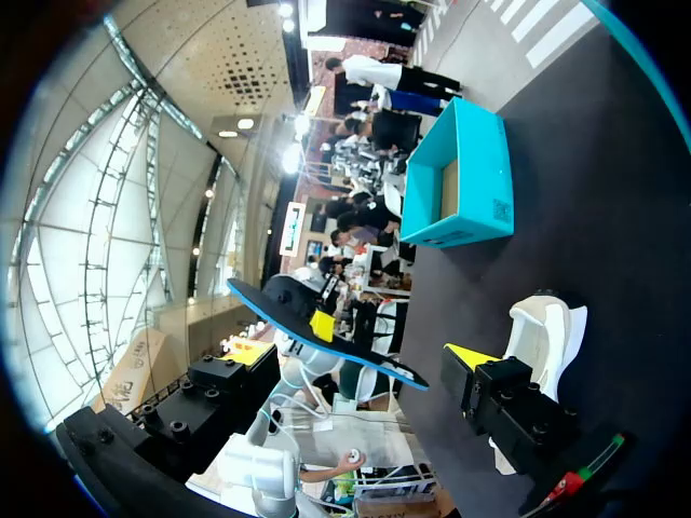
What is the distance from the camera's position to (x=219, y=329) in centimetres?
569.9

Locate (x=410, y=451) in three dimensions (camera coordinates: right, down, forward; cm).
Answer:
(23.5, 87.7, 78.6)

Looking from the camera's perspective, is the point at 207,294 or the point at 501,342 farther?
the point at 207,294

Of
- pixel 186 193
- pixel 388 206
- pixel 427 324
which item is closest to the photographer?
pixel 427 324

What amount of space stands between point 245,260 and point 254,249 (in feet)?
1.49

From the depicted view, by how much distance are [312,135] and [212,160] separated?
9.811 feet

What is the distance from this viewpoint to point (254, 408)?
0.08 meters

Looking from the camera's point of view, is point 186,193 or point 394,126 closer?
point 394,126

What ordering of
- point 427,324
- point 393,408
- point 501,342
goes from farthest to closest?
1. point 393,408
2. point 427,324
3. point 501,342

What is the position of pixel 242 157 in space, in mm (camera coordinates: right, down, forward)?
(-3449, -3164, 5435)

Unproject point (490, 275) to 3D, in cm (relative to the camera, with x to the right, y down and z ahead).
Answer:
(28.6, 2.2, 44.4)

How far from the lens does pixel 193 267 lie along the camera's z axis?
493.9 cm

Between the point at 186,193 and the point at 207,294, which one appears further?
the point at 207,294

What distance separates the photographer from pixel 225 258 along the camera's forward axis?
6.07 meters

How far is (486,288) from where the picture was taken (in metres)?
0.45

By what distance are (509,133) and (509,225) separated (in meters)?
0.23

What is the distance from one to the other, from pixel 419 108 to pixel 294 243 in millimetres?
5318

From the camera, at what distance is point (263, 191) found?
6160mm

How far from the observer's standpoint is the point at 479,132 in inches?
14.74

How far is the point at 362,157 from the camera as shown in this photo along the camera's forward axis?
169.55 inches

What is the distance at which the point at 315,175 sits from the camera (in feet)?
20.27

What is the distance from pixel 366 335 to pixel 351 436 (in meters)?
0.71

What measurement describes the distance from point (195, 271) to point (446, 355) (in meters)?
6.69
